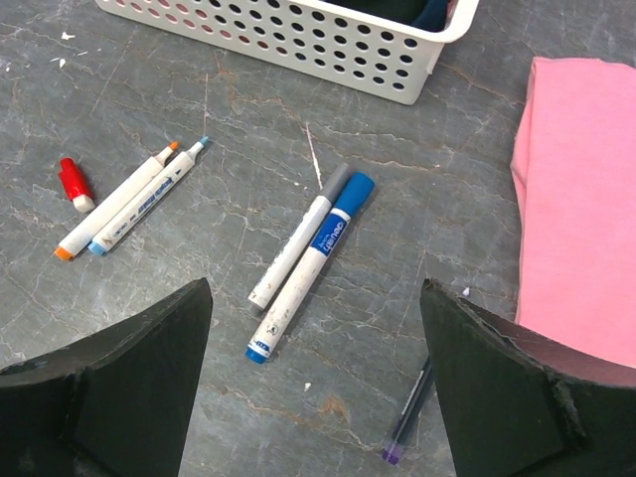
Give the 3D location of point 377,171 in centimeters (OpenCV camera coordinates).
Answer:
(4.3, -4.9, 31.1)

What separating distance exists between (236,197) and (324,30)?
0.12 m

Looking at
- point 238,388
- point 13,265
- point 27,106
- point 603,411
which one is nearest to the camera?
point 603,411

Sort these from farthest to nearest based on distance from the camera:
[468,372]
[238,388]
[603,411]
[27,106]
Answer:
[27,106]
[238,388]
[468,372]
[603,411]

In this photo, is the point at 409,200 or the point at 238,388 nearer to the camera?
the point at 238,388

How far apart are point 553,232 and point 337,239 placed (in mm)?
139

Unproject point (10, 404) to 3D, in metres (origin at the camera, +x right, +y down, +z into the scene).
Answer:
(-0.038, 0.021, 0.053)

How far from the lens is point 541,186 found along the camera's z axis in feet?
0.92

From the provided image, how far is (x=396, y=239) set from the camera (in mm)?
298

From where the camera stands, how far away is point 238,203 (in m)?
0.30

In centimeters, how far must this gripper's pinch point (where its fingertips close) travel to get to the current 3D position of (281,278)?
13.6

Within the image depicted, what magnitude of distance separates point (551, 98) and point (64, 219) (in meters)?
0.35

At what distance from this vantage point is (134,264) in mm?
293

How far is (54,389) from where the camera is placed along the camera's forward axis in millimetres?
62

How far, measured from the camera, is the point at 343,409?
26.8cm

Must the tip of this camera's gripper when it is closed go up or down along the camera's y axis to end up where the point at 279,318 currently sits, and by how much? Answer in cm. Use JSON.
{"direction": "down", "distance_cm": 3.3}

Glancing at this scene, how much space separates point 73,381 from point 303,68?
0.30m

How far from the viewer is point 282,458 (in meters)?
0.26

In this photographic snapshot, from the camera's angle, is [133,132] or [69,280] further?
[133,132]

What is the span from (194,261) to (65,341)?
97mm

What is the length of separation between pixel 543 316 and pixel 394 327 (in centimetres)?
9.2

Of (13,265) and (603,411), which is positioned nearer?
(603,411)

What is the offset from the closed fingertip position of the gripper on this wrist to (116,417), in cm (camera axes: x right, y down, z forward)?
(-3.7, 1.7, -6.9)

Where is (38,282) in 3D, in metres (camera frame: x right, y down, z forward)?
(-0.190, 0.030, 0.290)

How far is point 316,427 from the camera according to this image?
0.872ft

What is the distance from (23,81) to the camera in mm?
332

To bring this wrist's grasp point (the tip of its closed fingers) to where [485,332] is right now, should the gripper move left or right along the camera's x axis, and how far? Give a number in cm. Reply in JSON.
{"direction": "right", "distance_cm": 3.8}
